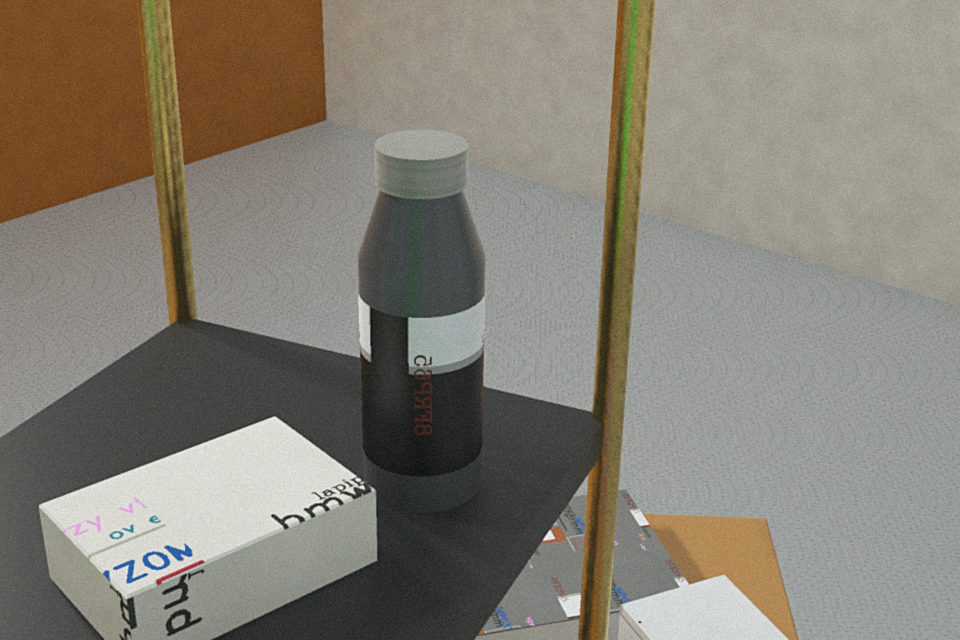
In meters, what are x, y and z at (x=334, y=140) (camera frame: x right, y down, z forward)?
(-0.429, -0.529, 3.842)

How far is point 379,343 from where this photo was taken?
0.431 meters

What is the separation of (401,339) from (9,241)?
292.7cm

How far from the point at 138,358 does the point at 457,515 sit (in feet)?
0.581

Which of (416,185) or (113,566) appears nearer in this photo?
(113,566)

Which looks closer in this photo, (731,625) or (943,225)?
(731,625)

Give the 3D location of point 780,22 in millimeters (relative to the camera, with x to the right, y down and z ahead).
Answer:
(677, -670, 2938)

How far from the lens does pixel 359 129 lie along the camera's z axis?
3934 mm

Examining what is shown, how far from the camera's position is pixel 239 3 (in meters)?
3.612

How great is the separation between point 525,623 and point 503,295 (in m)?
2.146

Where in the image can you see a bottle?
(422, 326)

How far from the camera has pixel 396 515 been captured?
453 millimetres

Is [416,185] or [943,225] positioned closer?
[416,185]

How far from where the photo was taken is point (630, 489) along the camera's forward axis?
2218 mm

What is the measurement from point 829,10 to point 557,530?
227.6cm

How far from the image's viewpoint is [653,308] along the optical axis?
2.855m

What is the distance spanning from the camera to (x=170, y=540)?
1.278ft

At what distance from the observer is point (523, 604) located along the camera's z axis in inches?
30.92
